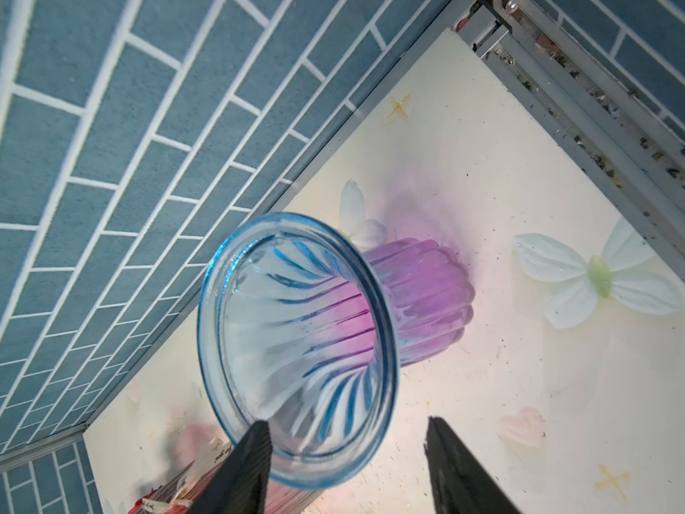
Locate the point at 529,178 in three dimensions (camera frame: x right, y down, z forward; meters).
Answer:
(0.170, -0.066, 0.264)

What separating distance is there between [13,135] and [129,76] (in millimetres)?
86

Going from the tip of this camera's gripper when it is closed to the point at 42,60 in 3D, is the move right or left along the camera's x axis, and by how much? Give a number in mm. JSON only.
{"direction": "left", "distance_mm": 185}

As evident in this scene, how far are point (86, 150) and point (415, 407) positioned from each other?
37.6cm

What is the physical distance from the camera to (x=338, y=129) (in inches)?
14.86

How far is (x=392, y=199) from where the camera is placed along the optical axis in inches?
12.79

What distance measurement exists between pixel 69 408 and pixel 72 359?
0.27 metres

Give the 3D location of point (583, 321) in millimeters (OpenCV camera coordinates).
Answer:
(205, 51, 242)

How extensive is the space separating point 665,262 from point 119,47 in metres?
0.42

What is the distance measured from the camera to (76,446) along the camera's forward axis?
2.461ft

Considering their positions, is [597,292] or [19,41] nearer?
[19,41]

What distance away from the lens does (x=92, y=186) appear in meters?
0.26

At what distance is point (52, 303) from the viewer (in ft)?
1.15

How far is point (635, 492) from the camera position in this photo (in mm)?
223

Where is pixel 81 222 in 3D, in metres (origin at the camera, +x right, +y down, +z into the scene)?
(-0.255, -0.031, 0.285)

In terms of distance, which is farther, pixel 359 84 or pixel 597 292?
pixel 359 84

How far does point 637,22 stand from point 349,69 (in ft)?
0.77

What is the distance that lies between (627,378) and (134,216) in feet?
1.58

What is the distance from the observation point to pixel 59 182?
0.25 m

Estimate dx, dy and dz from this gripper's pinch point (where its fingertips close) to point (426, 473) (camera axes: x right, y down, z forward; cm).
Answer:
(9.0, 16.5, 21.0)

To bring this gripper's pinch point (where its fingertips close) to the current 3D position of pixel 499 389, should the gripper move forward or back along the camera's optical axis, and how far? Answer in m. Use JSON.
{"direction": "forward", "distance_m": 0.179}

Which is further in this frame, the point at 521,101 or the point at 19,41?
the point at 521,101

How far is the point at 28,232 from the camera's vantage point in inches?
10.39

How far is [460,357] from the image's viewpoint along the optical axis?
0.29m

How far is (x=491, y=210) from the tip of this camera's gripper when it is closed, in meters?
0.25

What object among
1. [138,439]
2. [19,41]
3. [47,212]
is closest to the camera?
[19,41]

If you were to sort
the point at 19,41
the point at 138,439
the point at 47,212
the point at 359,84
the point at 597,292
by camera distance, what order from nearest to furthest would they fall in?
the point at 19,41
the point at 597,292
the point at 47,212
the point at 359,84
the point at 138,439
